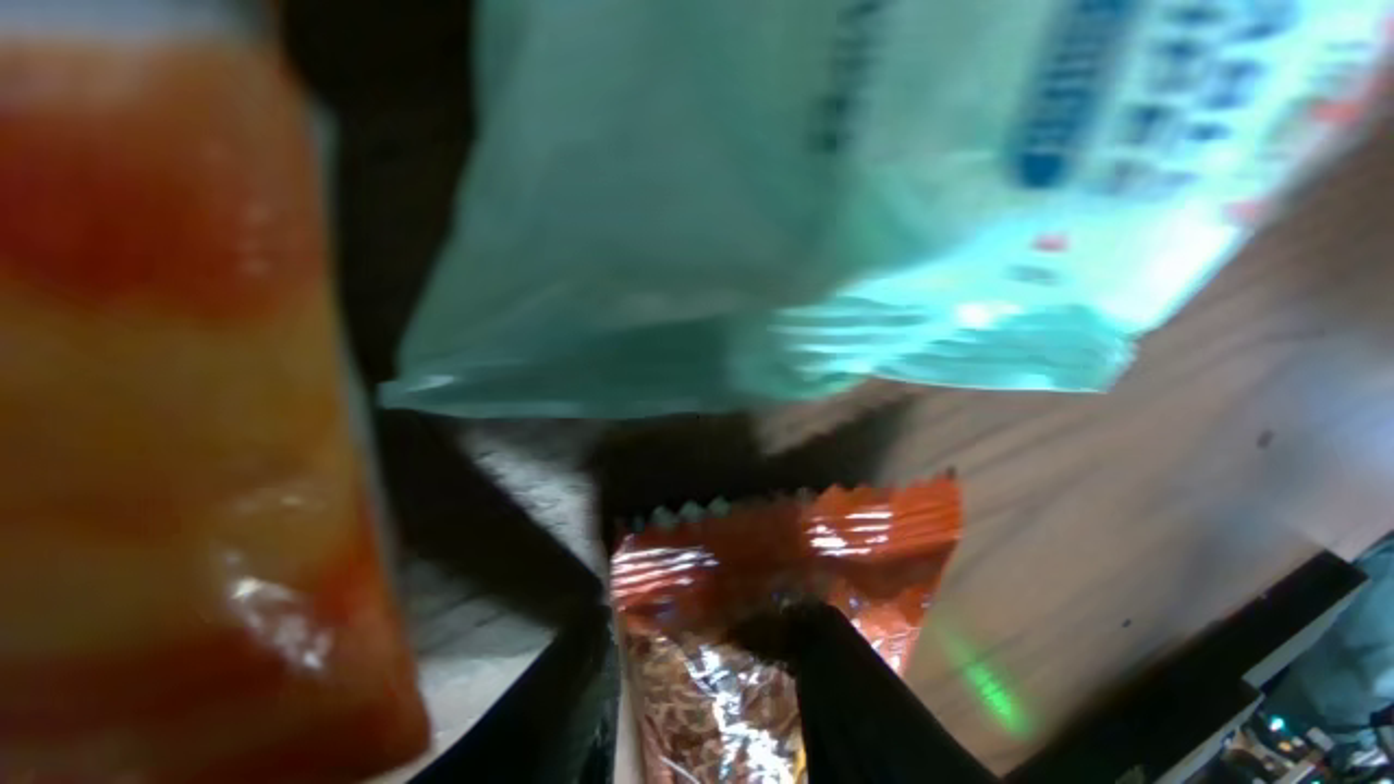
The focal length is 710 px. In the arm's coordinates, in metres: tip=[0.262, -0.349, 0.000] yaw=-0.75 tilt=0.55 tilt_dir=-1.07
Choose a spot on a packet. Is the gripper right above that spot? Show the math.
Packet: at (850, 547)
Spot straight below the gripper: (695, 643)
Error right in the image: about 0.021 m
Error up in the image: about 0.011 m
Image right, in the arm's axes = (cos(yaw), sin(yaw)) = (cos(-0.75), sin(-0.75)) = (0.732, -0.682)
Image up, in the arm's axes = (-sin(yaw), cos(yaw)) = (0.682, 0.732)
Move = error right * image right + error up * image up = 0.021 * (0.732, -0.682) + 0.011 * (0.682, 0.732) = (0.023, -0.006) m
Target = tip + move = (0.262, -0.349) + (0.023, -0.006) = (0.285, -0.355) m
Distance to move = sqrt(0.023^2 + (-0.006)^2) = 0.024 m
Lined up (within 0.02 m)? 0.024 >= 0.02, so no
